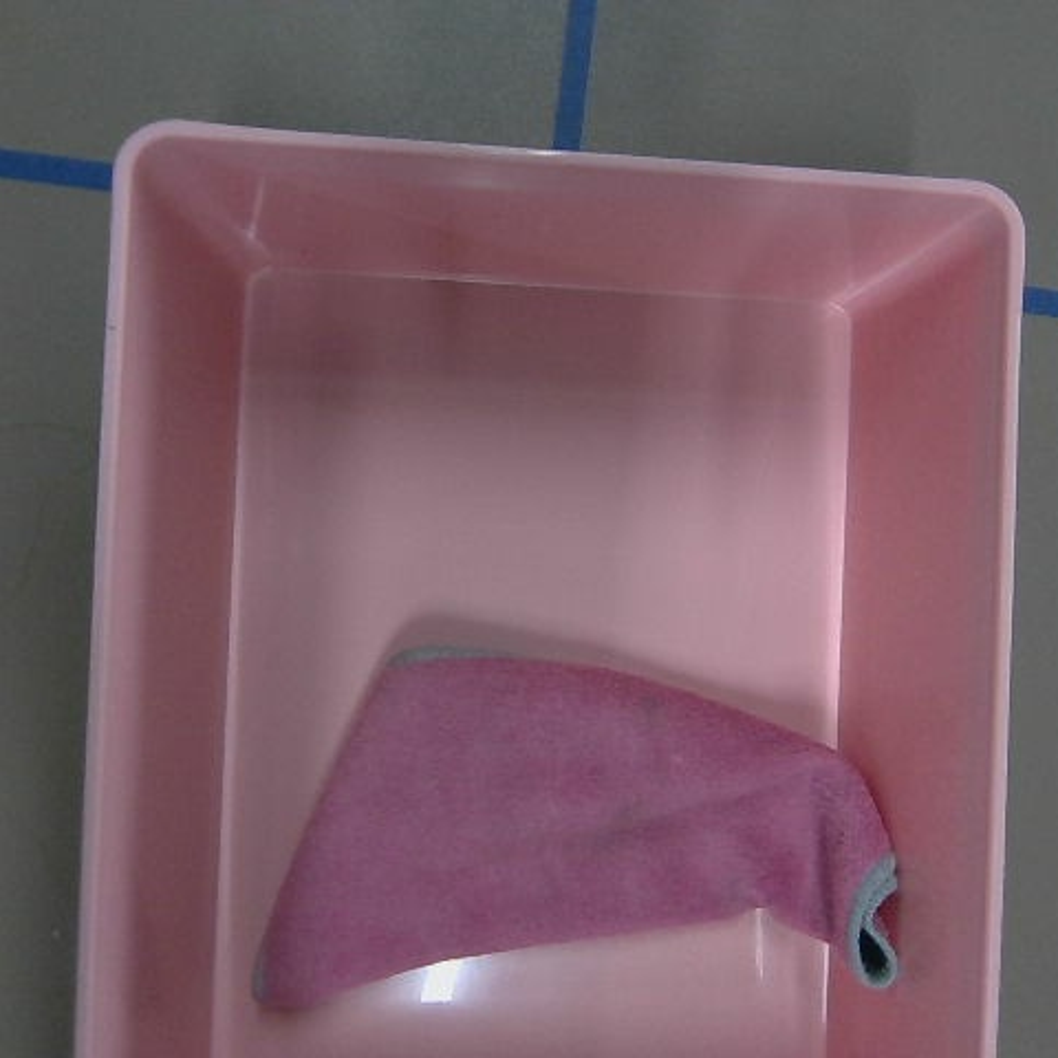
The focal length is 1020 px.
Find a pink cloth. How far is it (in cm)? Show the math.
Location: (514, 803)
Endpoints: (306, 831), (877, 812)
Size in pixels = √((877 - 306)² + (831 - 812)²) = 571 px
Physical size ≈ 19.3 cm
Distance from the camera = focal length × physical size / size in pixels = 1020 × 19.3 / 571 = 34.5 cm
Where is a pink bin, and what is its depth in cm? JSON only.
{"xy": [666, 419], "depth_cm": 37.5}
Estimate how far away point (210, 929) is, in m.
0.355
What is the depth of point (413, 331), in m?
0.368
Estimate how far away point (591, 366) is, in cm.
37.3
